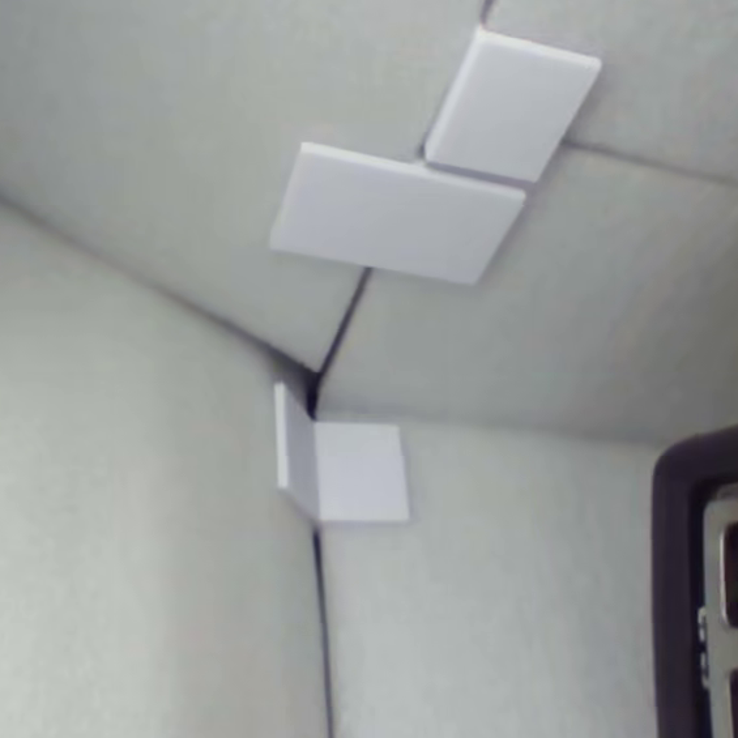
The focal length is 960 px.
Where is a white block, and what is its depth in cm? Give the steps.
Position in the image: (520, 86)
Opposite edges: (482, 171), (541, 44)
Apparent size = √((541 - 482)² + (171 - 44)²) = 140 px
True size ≈ 7.2 cm
Distance from the camera = focal length × true size / apparent size = 960 × 7.2 / 140 = 49.4 cm
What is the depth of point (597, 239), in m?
0.56
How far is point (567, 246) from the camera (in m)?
0.57
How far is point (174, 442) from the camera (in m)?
0.51
